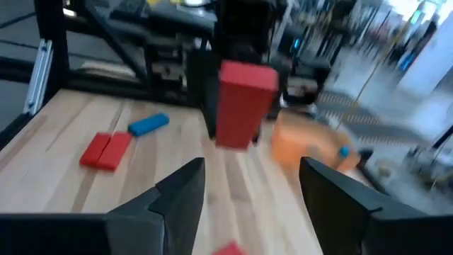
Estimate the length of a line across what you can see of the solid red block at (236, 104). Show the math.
True span ≈ 3.0 cm
Endpoints: (219, 103), (269, 108)
Apparent span = sqrt((269 - 219)^2 + (108 - 103)^2) = 50 px
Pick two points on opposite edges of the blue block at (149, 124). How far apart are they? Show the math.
True span ≈ 9.4 cm
Endpoints: (129, 132), (168, 117)
Apparent span = sqrt((168 - 129)^2 + (132 - 117)^2) = 42 px
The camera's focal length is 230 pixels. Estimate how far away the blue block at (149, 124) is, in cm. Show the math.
Depth = focal length * true span / apparent span = 230 * 9.4 / 42 = 51.5 cm
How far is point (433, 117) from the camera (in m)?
4.07
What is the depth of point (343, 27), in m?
4.38
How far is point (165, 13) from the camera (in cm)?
83.7
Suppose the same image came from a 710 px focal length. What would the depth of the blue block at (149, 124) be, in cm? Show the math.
Depth = focal length * true span / apparent span = 710 * 9.4 / 42 = 158.9 cm
